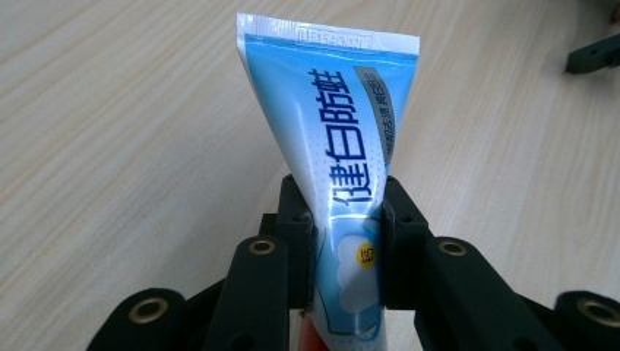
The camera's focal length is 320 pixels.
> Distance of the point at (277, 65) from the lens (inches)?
3.5 inches.
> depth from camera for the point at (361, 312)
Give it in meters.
0.082 meters.
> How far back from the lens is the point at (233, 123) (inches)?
6.4 inches.
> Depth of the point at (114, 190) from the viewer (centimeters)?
14.3 centimeters.
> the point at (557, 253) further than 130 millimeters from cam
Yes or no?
Yes.
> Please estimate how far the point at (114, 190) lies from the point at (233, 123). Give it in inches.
2.5 inches.
